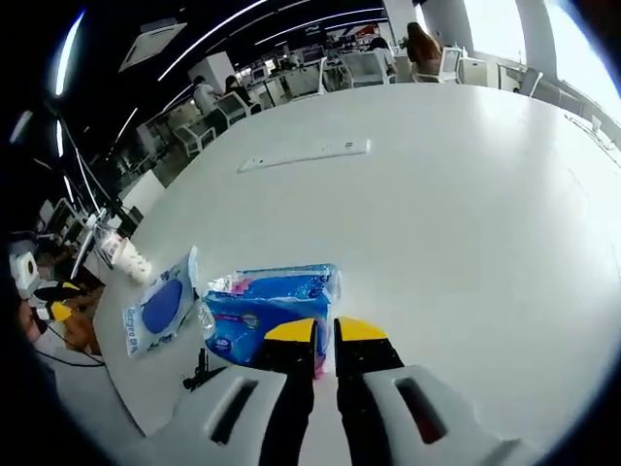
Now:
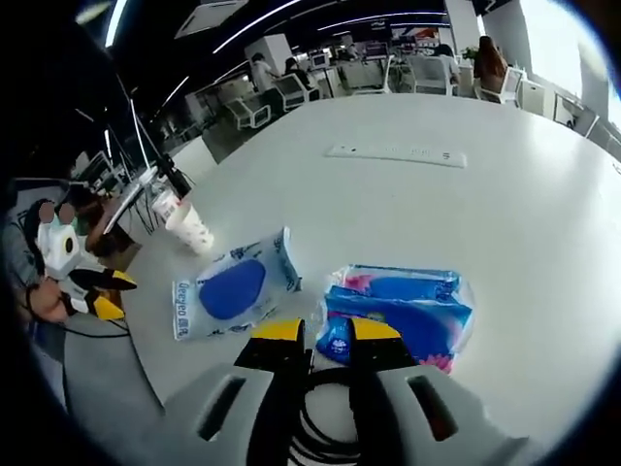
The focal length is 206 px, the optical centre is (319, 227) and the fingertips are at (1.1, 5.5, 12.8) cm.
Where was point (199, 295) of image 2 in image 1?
[142, 317]
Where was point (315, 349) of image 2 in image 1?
[207, 348]
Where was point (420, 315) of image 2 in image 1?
[283, 311]
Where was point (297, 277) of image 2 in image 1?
[193, 287]
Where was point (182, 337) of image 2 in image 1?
[134, 354]
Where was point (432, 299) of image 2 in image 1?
[295, 295]
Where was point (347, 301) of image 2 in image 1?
[222, 303]
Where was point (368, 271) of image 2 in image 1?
[252, 275]
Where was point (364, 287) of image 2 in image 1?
[243, 290]
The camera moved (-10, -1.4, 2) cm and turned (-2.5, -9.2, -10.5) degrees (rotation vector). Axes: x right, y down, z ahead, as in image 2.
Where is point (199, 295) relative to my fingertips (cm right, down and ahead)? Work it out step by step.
Same point in image 1: (142, 317)
Lens distortion: too large to triangulate
Depth by eye: about 25.1 cm
Right of the camera: about -17.5 cm
Down from the camera: about 10.0 cm
Offset = (right, down, depth) - fingertips = (-17.5, 10.0, 25.1) - (1.1, 5.5, 12.8) = (-18.6, 4.5, 12.3) cm
Between the fingers? no
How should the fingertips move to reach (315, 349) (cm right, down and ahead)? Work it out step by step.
Same point in image 1: (207, 348)
Lens distortion: too large to triangulate
Depth by eye: about 17.5 cm
Right of the camera: about -0.4 cm
Down from the camera: about 11.8 cm
Offset = (right, down, depth) - fingertips = (-0.4, 11.8, 17.5) - (1.1, 5.5, 12.8) = (-1.5, 6.3, 4.7) cm
Between the fingers? no
